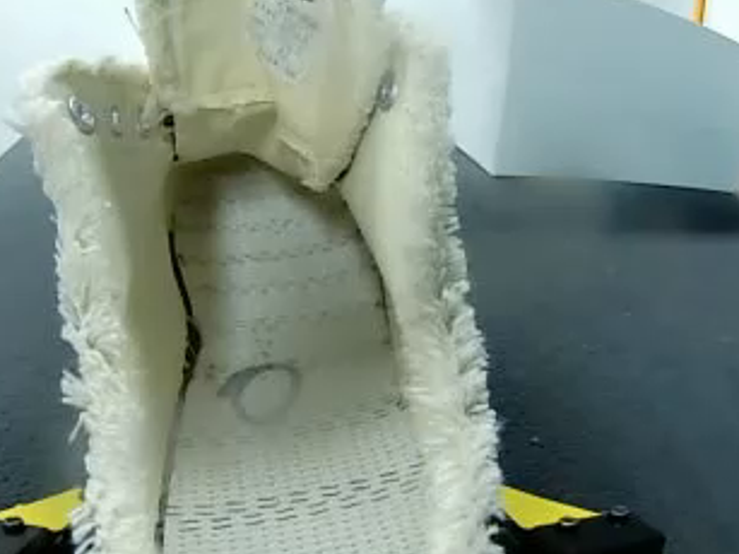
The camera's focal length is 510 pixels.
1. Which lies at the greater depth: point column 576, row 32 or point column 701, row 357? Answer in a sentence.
When point column 576, row 32 and point column 701, row 357 are compared by camera distance, the farther is point column 576, row 32.
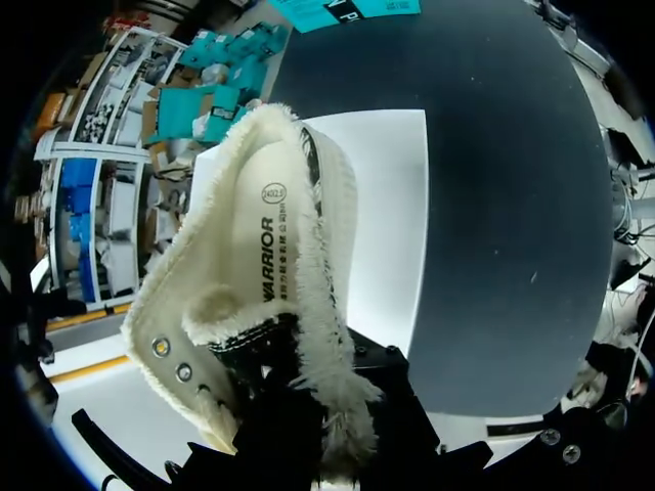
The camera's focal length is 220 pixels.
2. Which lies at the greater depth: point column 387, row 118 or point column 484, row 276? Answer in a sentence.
When point column 387, row 118 and point column 484, row 276 are compared by camera distance, the farther is point column 484, row 276.
